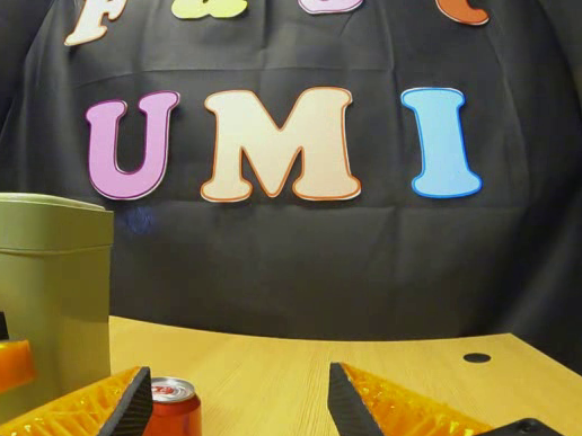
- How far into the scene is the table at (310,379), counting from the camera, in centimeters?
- 51 cm
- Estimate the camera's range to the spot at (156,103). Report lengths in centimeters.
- 84 cm
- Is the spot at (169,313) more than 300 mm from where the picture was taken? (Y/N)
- Y
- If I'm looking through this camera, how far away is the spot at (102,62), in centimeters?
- 88 cm
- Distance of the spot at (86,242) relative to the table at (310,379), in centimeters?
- 41 cm
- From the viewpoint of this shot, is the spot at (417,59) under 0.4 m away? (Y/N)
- N
